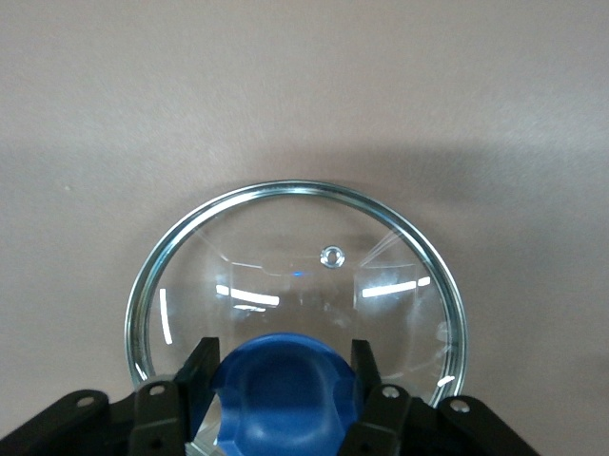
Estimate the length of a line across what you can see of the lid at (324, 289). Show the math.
Actual span: about 17.9 cm
Edge pixels: (138, 276), (460, 299)
Span in pixels = sqrt((460 - 138)^2 + (299 - 276)^2) = 323 px
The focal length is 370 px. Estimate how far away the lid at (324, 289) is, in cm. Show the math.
Distance = focal length * actual span / span in pixels = 370 * 17.9 / 323 = 20.5 cm
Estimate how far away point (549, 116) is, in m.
0.200
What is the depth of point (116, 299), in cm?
21.9
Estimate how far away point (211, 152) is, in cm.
20.3
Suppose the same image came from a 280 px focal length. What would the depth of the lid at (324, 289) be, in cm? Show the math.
Distance = focal length * actual span / span in pixels = 280 * 17.9 / 323 = 15.5 cm
